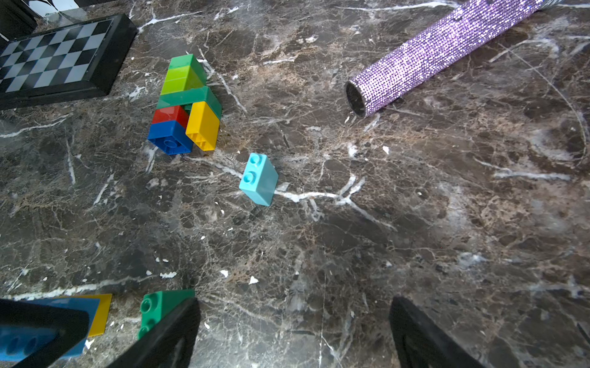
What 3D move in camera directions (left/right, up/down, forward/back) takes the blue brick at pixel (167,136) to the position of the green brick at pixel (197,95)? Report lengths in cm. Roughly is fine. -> 3 cm to the right, then 5 cm up, then 1 cm forward
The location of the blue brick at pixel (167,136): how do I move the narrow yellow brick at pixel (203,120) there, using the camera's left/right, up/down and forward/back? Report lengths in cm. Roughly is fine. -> 4 cm to the left, then 2 cm down, then 0 cm back
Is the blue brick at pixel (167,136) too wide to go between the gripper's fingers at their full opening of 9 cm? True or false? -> False
